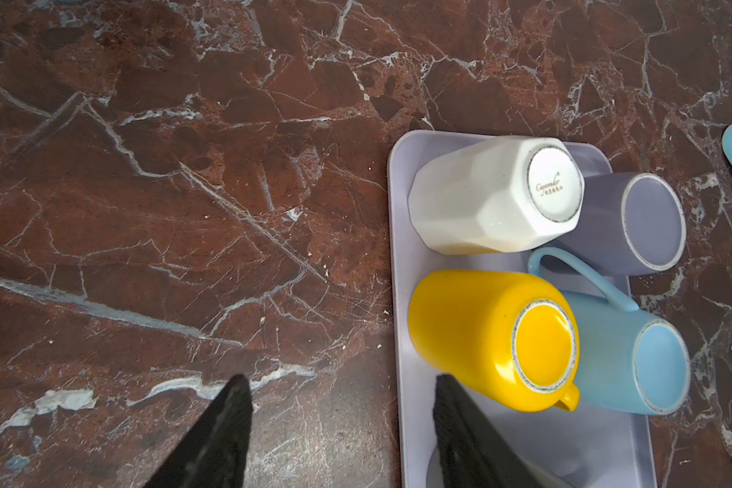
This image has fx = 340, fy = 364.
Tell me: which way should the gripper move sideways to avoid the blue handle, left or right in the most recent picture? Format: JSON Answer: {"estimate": "left"}
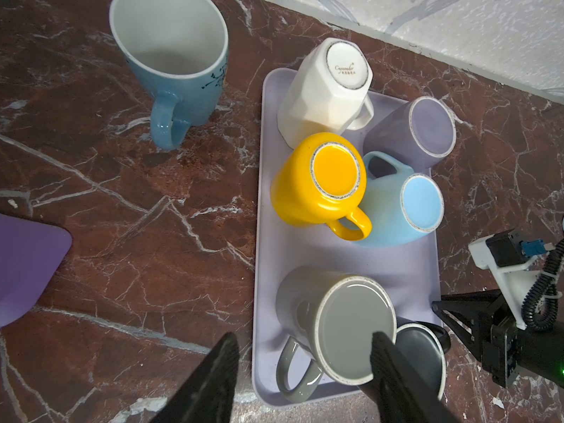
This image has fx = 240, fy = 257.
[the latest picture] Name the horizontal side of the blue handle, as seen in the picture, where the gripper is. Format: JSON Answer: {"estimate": "right"}
